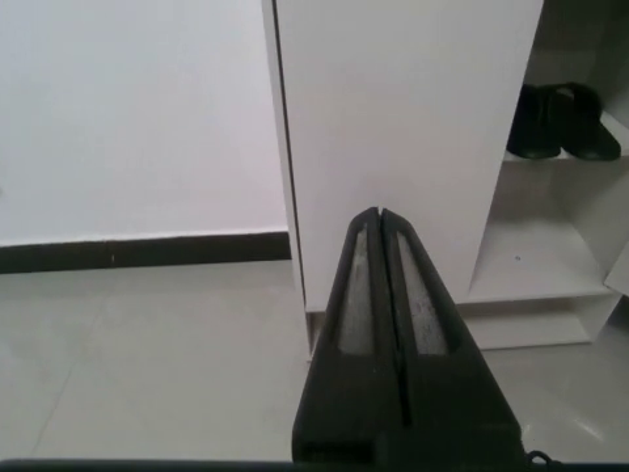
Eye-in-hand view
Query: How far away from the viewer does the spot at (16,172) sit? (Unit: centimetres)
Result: The camera sees the spot at (16,172) at a depth of 68.3 cm.
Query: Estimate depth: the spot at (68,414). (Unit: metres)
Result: The distance between the lens and the spot at (68,414) is 0.592 m.
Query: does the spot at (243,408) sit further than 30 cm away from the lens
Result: yes
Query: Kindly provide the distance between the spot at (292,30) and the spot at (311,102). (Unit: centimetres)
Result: The distance separating the spot at (292,30) and the spot at (311,102) is roughly 6.0 cm.
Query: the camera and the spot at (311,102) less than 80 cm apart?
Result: yes
